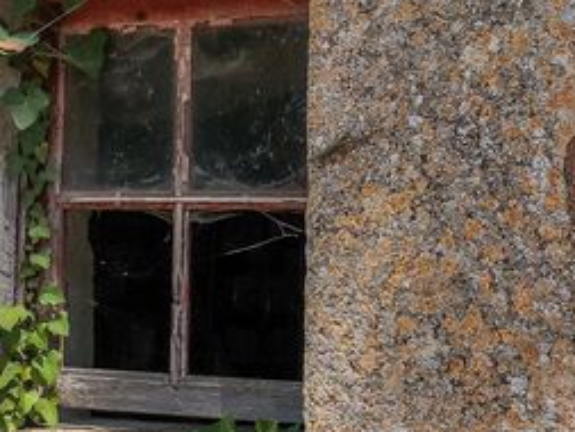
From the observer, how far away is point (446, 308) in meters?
2.29

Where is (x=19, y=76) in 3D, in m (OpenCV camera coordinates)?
(-0.61, -0.32, 2.73)

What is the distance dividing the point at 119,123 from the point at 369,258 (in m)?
0.74

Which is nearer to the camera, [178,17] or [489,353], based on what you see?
[489,353]

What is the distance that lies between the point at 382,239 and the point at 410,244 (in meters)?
0.05

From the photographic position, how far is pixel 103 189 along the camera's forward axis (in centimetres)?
274

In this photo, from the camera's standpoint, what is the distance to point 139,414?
8.77 ft

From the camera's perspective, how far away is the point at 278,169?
104 inches

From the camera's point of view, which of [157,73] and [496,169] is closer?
[496,169]

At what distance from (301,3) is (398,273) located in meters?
0.64

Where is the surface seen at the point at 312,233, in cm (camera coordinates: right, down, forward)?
(5, 3, 239)

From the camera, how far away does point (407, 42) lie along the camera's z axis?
2351 mm

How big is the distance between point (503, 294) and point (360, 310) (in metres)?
0.26

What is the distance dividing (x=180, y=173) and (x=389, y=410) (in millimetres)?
727

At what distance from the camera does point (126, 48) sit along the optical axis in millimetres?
2760

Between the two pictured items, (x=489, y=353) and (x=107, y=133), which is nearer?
(x=489, y=353)

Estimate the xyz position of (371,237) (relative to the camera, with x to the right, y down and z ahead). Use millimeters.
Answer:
(157, 41, 2344)

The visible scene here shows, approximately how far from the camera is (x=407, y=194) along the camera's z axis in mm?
2329

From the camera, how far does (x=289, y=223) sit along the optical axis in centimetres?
262

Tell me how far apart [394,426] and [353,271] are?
0.30 m

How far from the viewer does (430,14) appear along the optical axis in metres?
2.34
